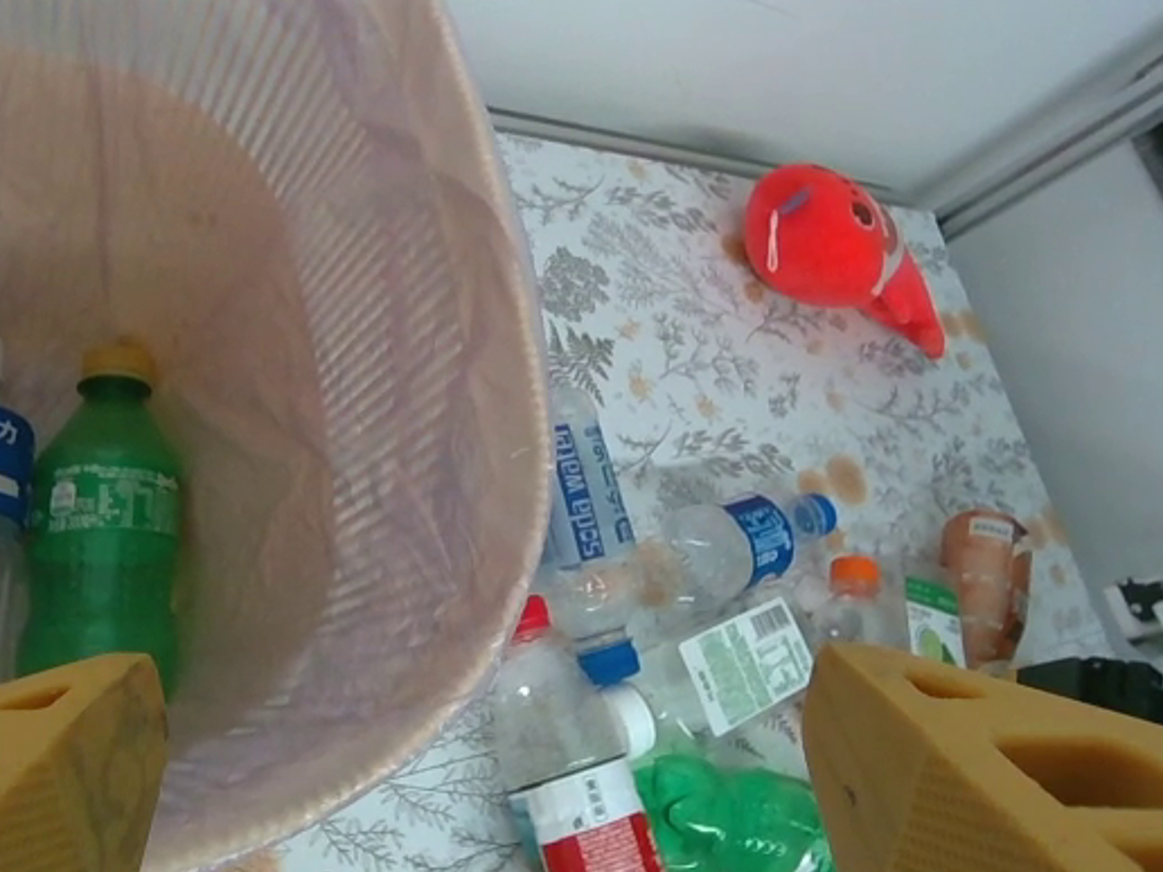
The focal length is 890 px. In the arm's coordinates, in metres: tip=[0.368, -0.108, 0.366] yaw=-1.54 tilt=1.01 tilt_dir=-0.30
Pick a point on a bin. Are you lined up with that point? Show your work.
Bin: at (499, 341)
Spot straight below the gripper: (278, 751)
Gap right in the image ≈ 0.038 m
Gap up in the image ≈ 0.083 m
Image right, in the arm's axes = (cos(yaw), sin(yaw)) = (cos(-1.54), sin(-1.54)) = (0.031, -1.000)
Image up, in the arm's axes = (-sin(yaw), cos(yaw)) = (1.000, 0.031)
Move = gap right × image right + gap up × image up = 0.038 × (0.031, -1.000) + 0.083 × (1.000, 0.031) = (0.084, -0.035) m
New position = tip + move = (0.368, -0.108) + (0.084, -0.035) = (0.452, -0.143) m
Length of the move = √(0.084² + (-0.035)²) = 0.091 m
Lined up (within 0.02 m)? 0.091 ≥ 0.02, so no
